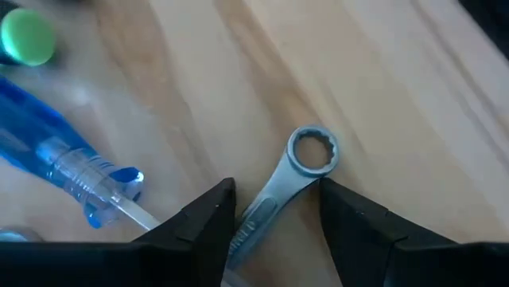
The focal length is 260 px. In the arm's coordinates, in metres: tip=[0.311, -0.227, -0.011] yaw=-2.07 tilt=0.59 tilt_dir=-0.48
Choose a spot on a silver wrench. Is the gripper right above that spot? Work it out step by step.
Silver wrench: pixel (310, 154)
Where the gripper would land: (279, 190)
Error right in the picture: about 0.013 m
Error up in the picture: about 0.015 m
Picture right, in the arm's axes = (cos(yaw), sin(yaw)) = (cos(-2.07), sin(-2.07)) = (-0.479, -0.878)
Picture up, in the arm's axes = (-sin(yaw), cos(yaw)) = (0.878, -0.479)
Move = error right * picture right + error up * picture up = 0.013 * (-0.479, -0.878) + 0.015 * (0.878, -0.479) = (0.007, -0.019) m
Target = tip + move = (0.311, -0.227) + (0.007, -0.019) = (0.318, -0.246) m
Distance to move = sqrt(0.007^2 + (-0.019)^2) = 0.02025 m
Lined up (within 0.02 m)? 0.02025 >= 0.02, so no
